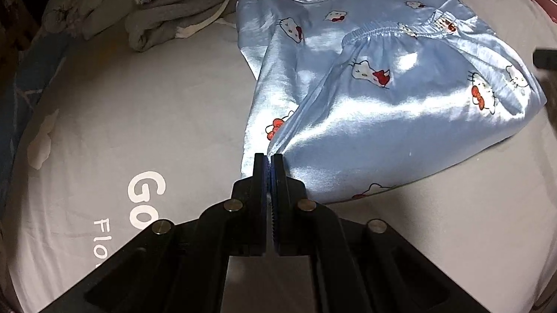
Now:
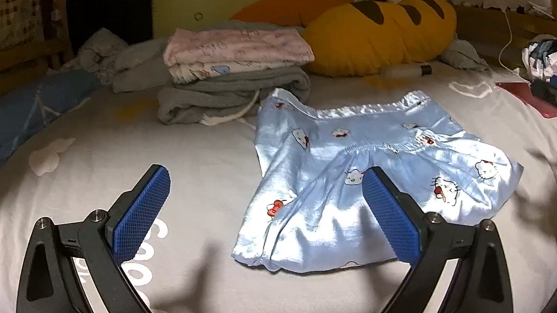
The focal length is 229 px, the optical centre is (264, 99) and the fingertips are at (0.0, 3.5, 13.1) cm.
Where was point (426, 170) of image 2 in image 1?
[457, 60]
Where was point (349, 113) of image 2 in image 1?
out of view
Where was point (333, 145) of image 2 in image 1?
[331, 31]
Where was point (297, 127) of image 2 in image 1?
[285, 17]
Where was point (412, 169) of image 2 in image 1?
[441, 59]
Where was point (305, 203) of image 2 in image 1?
[310, 113]
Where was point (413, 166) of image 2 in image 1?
[440, 55]
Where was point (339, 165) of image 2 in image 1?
[347, 60]
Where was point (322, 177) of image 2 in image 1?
[326, 76]
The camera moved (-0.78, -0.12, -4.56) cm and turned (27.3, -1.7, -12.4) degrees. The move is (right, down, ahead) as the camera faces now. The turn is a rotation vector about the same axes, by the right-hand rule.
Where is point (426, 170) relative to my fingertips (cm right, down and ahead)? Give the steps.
In image 1: (457, 60)
Lens distortion: too large to triangulate
Depth by eye ~ 14.5 cm
Right of the camera ~ 13.2 cm
Down from the camera ~ 5.7 cm
Offset = (right, down, depth) - fingertips = (13.2, 5.7, 14.5) - (0.0, 3.5, 13.1) = (13.2, 2.2, 1.4) cm
Between the fingers? no
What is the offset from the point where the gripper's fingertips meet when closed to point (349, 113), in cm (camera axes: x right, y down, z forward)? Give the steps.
In image 1: out of view, so can't triangulate
Depth by eye ~ 34.8 cm
Right of the camera ~ 13.7 cm
Down from the camera ~ 2.3 cm
Offset = (right, down, depth) - fingertips = (13.7, 2.3, 34.8) - (0.0, 3.5, 13.1) = (13.7, -1.2, 21.7) cm
Between the fingers? no
